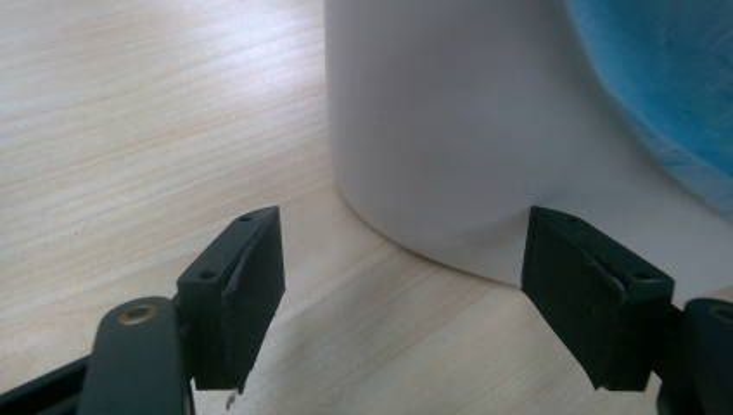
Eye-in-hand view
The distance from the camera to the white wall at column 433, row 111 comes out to 89 mm.
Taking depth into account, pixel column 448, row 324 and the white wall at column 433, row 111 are 88 mm apart.
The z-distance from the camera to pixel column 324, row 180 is 172 mm.
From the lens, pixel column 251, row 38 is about 220 mm away.
